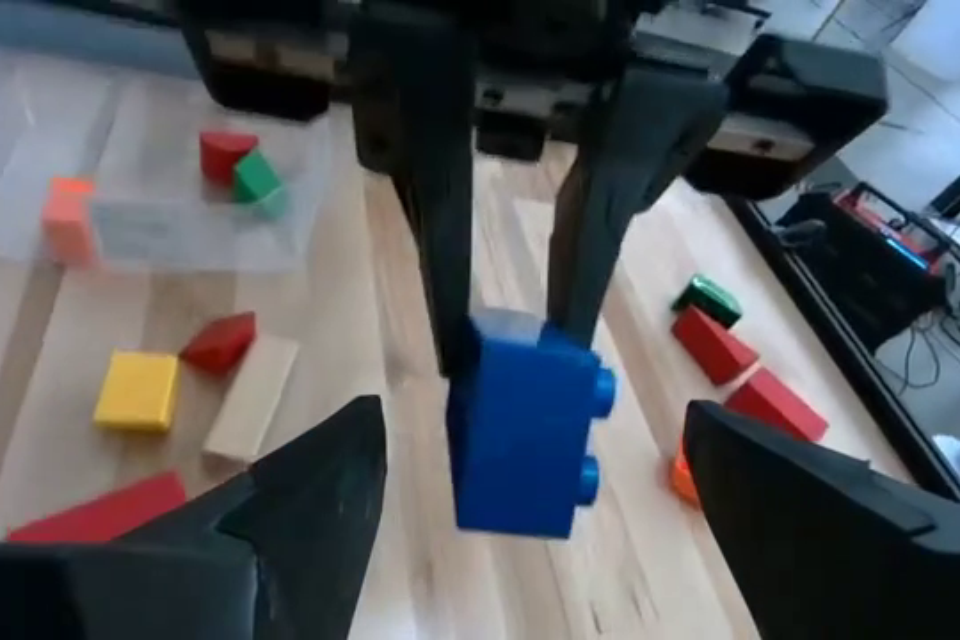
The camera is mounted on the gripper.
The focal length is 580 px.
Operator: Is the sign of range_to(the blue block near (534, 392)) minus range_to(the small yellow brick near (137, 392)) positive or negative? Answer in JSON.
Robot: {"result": "negative"}
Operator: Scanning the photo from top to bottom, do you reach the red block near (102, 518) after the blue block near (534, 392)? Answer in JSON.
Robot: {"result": "yes"}
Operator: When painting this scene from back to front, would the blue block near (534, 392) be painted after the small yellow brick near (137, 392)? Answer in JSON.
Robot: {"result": "yes"}
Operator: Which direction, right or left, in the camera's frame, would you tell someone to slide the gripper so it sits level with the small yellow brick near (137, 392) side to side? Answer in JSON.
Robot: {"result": "left"}
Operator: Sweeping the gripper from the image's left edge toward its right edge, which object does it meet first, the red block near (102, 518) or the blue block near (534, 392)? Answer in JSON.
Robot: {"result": "the red block"}
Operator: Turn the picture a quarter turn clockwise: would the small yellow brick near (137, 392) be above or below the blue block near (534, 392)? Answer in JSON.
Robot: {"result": "above"}
